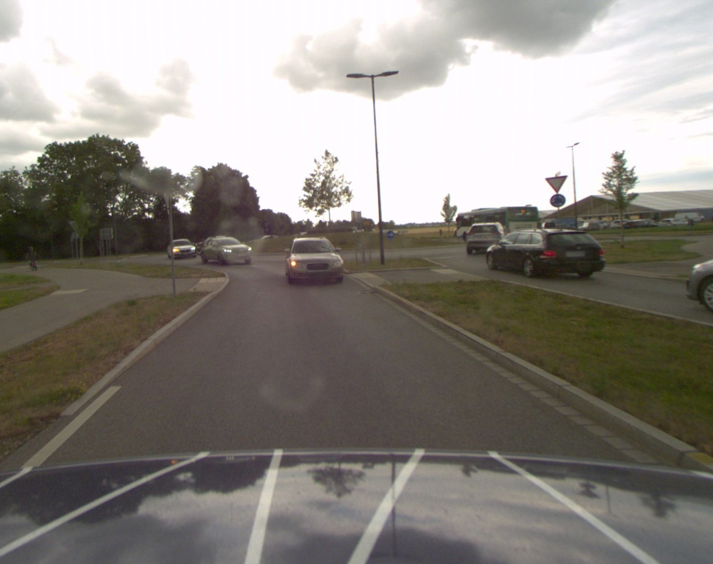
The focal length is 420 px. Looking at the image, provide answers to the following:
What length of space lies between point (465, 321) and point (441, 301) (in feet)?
6.32

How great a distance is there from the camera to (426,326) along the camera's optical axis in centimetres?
752

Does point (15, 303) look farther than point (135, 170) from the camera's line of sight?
No

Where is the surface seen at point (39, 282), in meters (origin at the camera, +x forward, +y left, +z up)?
(15.91, 13.66, -0.14)

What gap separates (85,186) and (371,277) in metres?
47.0

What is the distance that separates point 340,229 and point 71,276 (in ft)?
76.5

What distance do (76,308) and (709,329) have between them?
12.6 metres

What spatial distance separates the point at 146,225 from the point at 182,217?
5.26m

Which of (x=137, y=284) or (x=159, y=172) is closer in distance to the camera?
(x=137, y=284)

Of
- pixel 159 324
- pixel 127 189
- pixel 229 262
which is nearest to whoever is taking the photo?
pixel 159 324

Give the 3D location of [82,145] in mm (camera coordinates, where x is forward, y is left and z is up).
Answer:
(47443, 35633, 17587)

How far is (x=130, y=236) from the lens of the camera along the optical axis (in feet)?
176

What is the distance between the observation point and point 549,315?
313 inches

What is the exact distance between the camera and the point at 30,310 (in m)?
9.70

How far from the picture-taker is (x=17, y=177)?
59.6 m

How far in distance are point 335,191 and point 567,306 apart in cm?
3405

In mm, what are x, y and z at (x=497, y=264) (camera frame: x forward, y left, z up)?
(15588, -4653, 663)

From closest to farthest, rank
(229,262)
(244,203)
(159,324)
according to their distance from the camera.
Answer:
(159,324) < (229,262) < (244,203)

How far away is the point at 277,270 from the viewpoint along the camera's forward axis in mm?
18760

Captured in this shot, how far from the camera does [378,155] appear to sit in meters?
18.0

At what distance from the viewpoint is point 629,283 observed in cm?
1326

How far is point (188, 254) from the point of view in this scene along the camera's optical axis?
28818mm

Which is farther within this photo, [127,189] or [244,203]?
[244,203]
